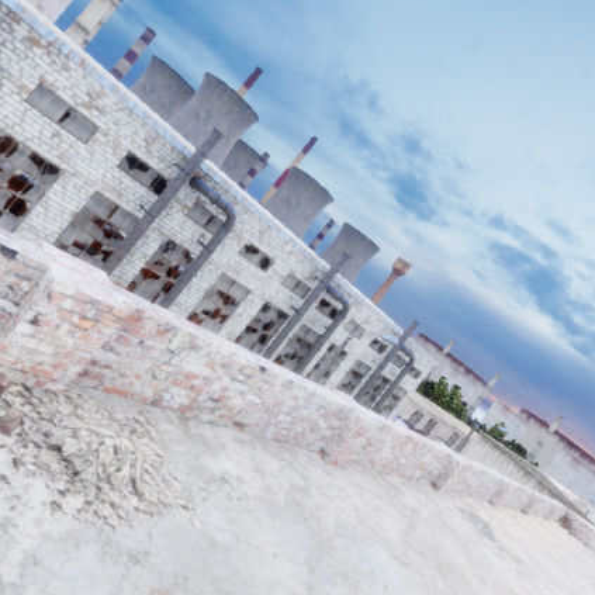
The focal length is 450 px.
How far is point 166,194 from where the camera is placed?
889 inches

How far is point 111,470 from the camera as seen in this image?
10.4 feet

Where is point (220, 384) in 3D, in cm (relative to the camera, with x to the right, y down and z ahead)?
(-79, 88, 479)

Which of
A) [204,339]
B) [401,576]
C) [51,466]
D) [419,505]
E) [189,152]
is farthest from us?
[189,152]

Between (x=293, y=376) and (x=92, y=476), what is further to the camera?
(x=293, y=376)

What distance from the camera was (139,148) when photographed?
21907mm

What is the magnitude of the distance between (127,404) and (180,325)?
2.67 feet

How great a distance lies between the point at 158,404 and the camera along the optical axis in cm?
446

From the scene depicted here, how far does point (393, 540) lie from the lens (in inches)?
225

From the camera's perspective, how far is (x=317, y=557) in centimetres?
416

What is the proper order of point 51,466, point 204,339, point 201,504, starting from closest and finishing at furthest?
point 51,466 < point 201,504 < point 204,339

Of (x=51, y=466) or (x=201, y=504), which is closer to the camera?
(x=51, y=466)

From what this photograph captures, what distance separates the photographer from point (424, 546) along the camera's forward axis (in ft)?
20.7

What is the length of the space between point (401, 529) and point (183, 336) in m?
4.20

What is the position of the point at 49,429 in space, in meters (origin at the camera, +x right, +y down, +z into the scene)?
(-1.61, 0.85, 3.11)

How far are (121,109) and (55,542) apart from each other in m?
21.8

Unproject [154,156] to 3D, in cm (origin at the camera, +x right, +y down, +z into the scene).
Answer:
(-719, -716, 2249)

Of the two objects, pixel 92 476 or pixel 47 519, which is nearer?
pixel 47 519

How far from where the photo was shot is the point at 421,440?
843 centimetres

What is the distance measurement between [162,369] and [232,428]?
1.37 metres

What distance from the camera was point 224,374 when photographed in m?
4.76

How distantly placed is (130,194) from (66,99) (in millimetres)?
5138

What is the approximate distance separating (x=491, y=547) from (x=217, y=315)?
4083cm
